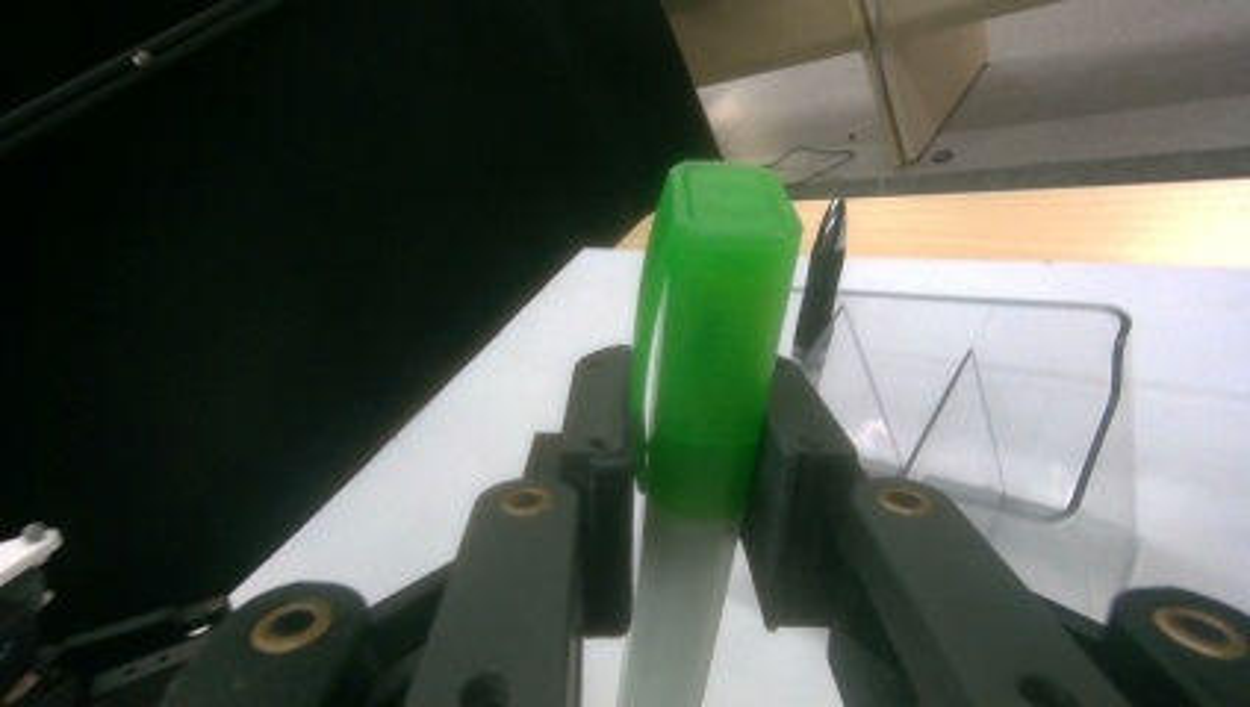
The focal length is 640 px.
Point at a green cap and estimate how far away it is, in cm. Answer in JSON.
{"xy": [723, 251], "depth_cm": 7.1}
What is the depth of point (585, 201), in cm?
151.8
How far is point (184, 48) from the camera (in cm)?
101.7
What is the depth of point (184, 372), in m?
1.039
